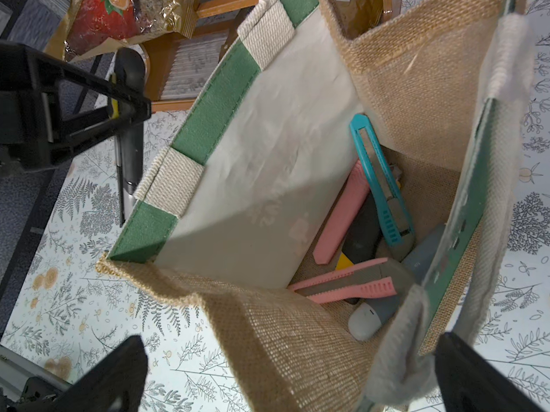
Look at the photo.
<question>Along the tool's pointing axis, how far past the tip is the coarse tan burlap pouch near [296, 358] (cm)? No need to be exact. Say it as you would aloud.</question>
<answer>Four centimetres</answer>
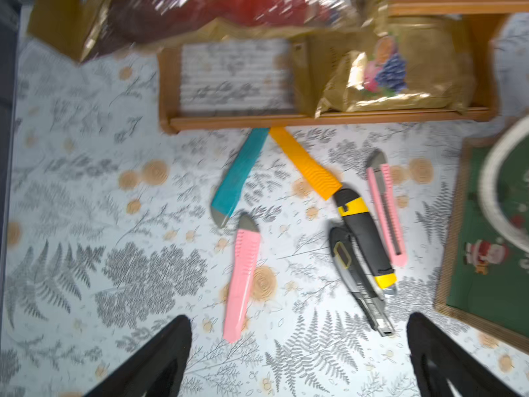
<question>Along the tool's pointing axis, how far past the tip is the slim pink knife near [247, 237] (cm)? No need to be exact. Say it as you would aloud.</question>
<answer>Nineteen centimetres</answer>
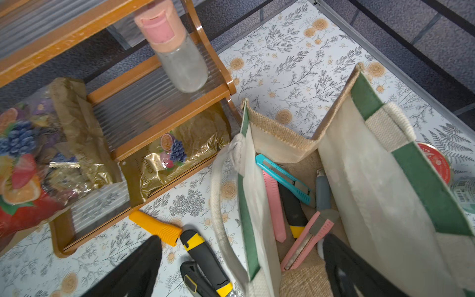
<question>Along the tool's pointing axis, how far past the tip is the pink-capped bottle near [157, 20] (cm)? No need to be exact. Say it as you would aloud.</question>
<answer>Sixteen centimetres</answer>
